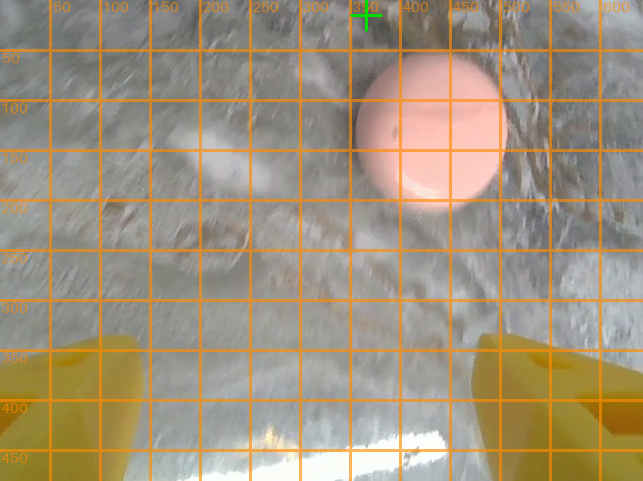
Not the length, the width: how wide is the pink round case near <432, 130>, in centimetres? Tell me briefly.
The pink round case near <432, 130> is roughly 4.7 centimetres across.
